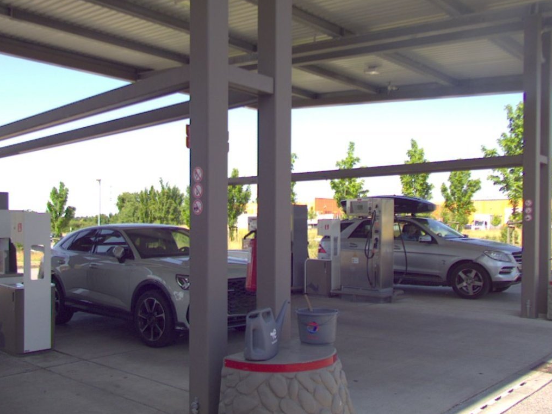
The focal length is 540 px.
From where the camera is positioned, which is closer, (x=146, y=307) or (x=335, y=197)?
(x=146, y=307)

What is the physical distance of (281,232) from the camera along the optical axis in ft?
13.4

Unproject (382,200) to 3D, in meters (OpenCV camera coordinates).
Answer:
(2.06, -0.12, 10.85)

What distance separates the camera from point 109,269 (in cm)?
719

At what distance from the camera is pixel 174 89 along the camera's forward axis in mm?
4030

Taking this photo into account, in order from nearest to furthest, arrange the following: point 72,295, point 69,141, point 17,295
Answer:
point 17,295, point 69,141, point 72,295

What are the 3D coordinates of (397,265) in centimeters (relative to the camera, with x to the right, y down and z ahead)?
(259, 123, 1194)

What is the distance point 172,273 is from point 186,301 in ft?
1.31

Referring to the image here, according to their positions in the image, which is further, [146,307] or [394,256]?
[394,256]

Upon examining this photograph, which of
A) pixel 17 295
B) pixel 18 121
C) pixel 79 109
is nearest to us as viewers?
pixel 79 109

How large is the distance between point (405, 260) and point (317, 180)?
260cm

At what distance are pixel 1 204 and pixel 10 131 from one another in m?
1.91

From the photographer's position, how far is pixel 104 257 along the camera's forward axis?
24.6 feet

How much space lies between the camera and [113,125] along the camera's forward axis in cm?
559

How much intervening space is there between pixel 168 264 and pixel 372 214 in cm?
538

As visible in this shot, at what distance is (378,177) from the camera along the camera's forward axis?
11.6 metres

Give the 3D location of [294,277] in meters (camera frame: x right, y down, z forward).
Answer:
(0.14, 0.53, 4.22)

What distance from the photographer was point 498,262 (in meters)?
11.1

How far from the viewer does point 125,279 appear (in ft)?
22.6

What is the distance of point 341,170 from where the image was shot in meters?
32.8

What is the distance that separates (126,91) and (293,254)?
1803mm

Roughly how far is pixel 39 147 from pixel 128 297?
2.20 m

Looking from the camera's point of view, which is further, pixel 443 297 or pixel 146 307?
pixel 443 297
